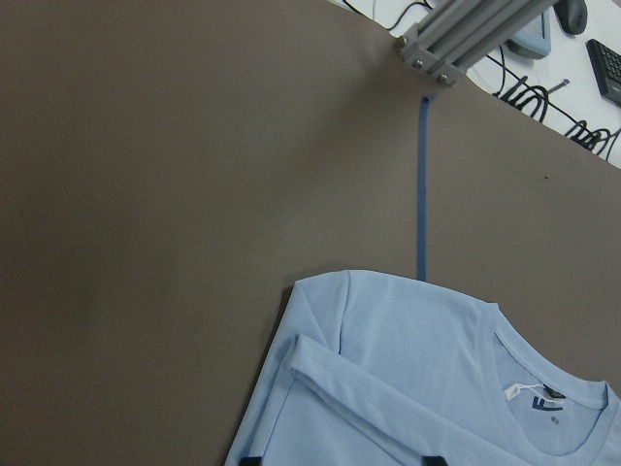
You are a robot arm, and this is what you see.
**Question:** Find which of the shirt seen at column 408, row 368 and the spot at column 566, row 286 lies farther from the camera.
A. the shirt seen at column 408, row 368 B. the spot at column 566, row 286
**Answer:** B

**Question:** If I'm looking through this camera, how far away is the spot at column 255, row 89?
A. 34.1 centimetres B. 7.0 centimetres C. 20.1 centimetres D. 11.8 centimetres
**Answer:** A

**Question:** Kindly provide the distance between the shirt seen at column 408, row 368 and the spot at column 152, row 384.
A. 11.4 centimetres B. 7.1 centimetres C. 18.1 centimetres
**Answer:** C

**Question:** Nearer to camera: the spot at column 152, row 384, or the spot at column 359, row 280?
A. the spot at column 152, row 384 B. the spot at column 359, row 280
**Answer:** A

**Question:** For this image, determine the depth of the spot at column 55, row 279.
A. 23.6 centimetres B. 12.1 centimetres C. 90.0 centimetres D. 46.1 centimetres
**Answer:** A

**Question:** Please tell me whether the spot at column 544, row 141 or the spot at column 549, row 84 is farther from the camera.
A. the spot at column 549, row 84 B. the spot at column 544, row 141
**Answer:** A

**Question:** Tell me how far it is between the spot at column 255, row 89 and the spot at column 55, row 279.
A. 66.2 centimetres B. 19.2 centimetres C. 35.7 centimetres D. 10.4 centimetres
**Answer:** B

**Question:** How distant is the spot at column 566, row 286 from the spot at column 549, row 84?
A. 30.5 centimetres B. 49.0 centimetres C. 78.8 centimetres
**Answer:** B

